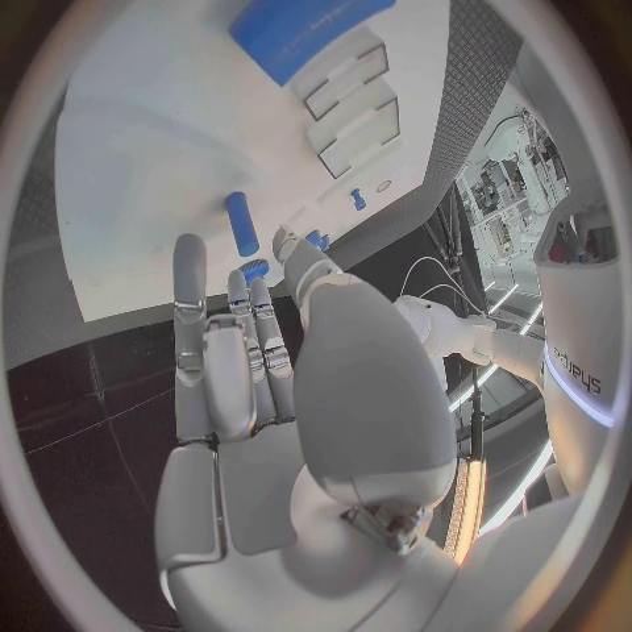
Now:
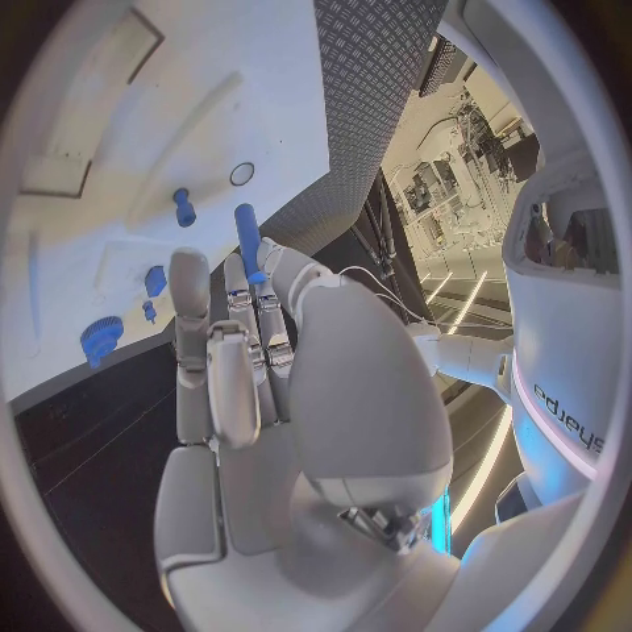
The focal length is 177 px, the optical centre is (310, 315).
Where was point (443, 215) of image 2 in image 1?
[511, 219]
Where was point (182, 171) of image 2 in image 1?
[362, 179]
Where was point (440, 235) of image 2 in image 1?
[507, 240]
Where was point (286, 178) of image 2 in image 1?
[399, 188]
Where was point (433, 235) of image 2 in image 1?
[500, 239]
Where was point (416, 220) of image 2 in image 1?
[484, 221]
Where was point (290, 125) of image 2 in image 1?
[411, 162]
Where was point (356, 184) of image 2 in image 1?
[436, 192]
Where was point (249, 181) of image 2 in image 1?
[384, 190]
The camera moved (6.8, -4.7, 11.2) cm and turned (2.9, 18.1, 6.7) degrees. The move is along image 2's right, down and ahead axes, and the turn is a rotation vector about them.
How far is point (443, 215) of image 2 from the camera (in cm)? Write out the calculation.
Match in image 1: (511, 219)
Lens distortion: too large to triangulate
Depth by eye ≈ 246.5 cm
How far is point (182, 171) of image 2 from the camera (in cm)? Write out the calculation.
Match in image 1: (362, 179)
Lens distortion: too large to triangulate
Depth by eye ≈ 8.1 cm
